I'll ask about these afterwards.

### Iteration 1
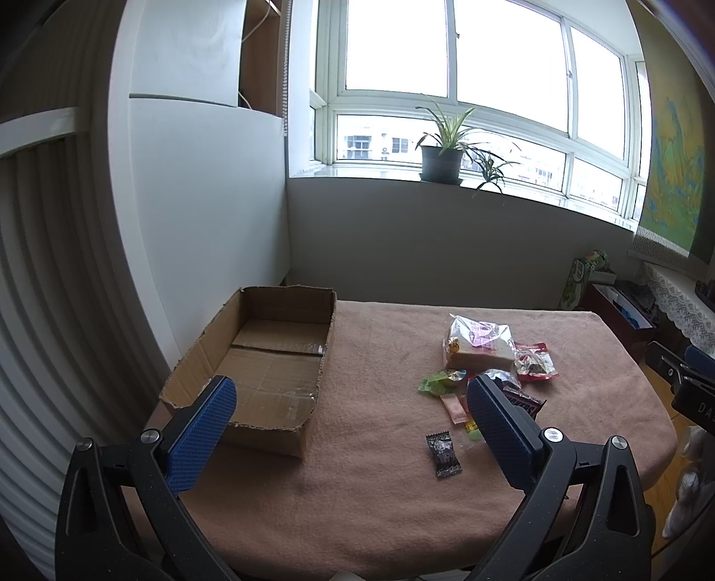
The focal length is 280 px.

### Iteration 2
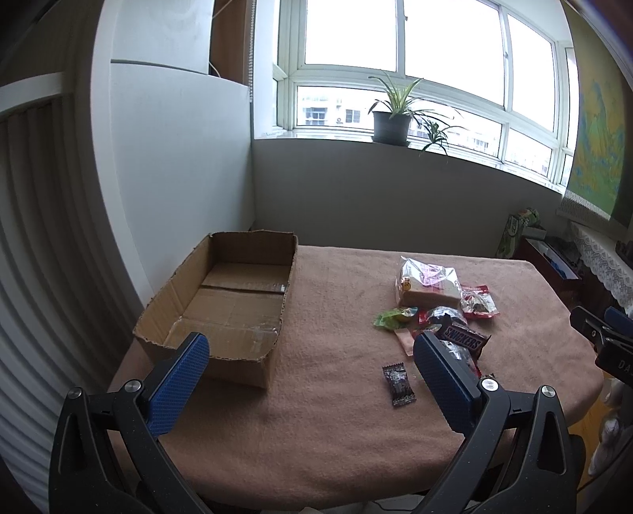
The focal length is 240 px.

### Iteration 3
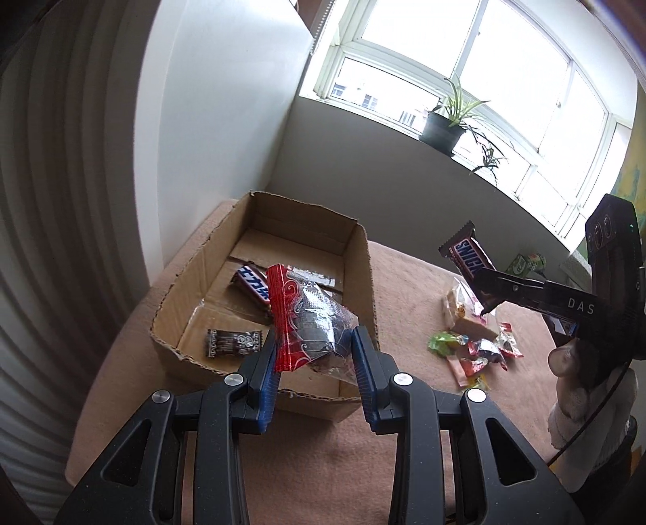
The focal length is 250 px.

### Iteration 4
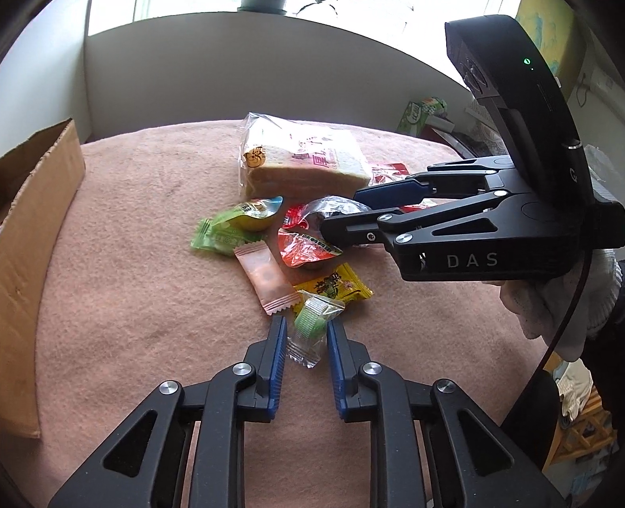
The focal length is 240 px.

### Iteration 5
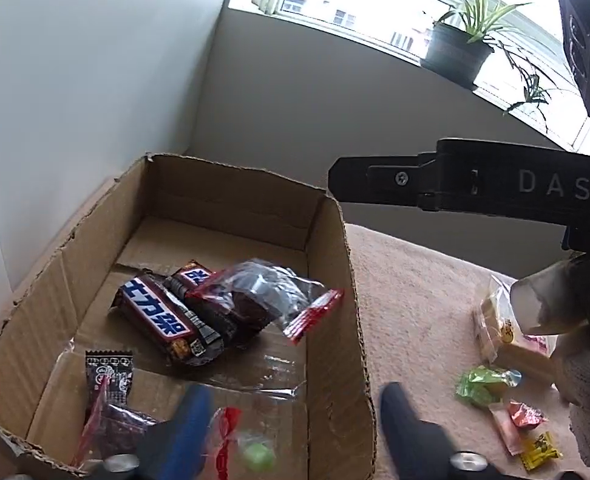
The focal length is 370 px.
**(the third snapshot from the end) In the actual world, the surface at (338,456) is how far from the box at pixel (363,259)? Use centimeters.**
22

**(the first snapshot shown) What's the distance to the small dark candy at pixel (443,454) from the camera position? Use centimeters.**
25

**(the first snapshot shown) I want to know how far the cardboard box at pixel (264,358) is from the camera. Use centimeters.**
38

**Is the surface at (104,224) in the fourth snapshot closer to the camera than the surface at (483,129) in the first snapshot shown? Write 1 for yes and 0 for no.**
1

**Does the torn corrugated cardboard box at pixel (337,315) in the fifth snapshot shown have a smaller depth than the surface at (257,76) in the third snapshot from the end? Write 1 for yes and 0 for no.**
1

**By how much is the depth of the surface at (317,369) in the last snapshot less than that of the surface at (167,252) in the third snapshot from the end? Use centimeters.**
5

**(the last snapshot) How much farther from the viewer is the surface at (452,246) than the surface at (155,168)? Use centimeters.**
63

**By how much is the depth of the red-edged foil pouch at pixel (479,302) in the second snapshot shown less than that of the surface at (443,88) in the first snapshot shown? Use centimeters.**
85

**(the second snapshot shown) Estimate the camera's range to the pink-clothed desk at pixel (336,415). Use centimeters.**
22

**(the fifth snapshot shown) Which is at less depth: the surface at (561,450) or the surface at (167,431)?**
surface at (167,431)

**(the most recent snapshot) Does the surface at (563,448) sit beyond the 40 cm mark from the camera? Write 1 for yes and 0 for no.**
0

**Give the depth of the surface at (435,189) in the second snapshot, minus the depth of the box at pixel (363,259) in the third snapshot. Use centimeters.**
53

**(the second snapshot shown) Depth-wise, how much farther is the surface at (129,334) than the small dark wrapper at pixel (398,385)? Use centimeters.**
13

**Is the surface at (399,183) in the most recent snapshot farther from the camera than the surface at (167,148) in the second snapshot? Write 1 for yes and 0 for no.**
0

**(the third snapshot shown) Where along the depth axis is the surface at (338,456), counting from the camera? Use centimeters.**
17

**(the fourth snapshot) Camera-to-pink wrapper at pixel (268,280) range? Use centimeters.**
14

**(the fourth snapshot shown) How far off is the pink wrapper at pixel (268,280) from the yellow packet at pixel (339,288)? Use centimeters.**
4

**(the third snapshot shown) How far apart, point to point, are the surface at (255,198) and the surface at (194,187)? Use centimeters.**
9

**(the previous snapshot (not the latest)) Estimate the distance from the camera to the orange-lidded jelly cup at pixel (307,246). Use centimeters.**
15

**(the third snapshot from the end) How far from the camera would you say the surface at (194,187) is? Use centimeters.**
29

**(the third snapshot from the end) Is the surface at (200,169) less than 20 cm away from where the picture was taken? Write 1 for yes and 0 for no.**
0

